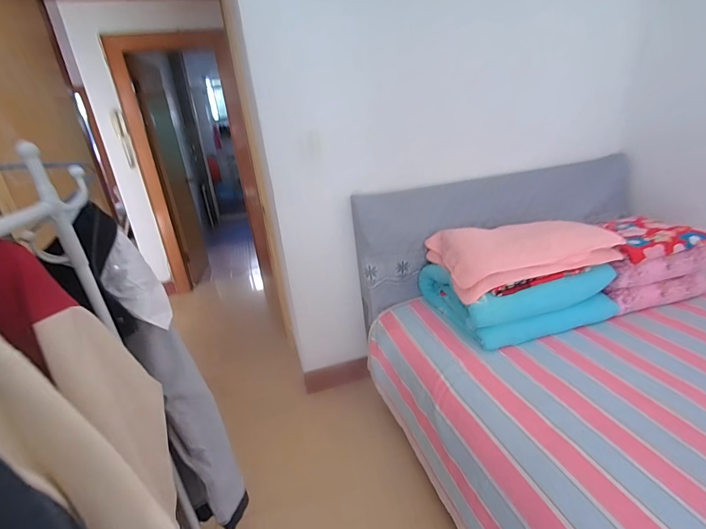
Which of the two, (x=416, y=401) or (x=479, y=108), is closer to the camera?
(x=416, y=401)

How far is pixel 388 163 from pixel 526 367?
105.5 cm

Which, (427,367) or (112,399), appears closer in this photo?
(112,399)

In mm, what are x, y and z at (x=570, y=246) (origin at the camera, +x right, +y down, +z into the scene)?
(875, -74, 1471)

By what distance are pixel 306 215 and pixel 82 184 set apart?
48.49 inches

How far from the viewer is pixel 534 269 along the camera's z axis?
57.52 inches

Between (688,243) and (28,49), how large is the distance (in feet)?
8.516

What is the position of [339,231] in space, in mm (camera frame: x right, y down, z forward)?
(-68, -166, 1859)

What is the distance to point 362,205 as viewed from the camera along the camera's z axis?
170.1cm

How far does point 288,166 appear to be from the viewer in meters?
1.717

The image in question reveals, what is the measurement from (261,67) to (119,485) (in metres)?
1.483

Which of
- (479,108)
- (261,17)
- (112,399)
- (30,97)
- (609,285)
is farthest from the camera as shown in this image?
(479,108)

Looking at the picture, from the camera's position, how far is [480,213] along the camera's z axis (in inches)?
75.48

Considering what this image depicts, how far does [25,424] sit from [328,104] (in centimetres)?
148.9

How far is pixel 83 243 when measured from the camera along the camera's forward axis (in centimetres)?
67.1

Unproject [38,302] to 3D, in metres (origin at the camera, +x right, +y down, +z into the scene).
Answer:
(-0.442, 0.053, 0.514)

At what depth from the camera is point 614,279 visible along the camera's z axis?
154.0 centimetres

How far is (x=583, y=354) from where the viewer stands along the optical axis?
1402 millimetres

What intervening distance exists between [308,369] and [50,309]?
153.1cm

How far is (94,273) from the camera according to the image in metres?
0.695

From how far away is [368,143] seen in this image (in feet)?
5.526

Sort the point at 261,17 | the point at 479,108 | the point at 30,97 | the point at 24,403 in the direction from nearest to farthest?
the point at 24,403 → the point at 30,97 → the point at 261,17 → the point at 479,108

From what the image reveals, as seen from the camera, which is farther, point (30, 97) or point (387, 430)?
point (387, 430)
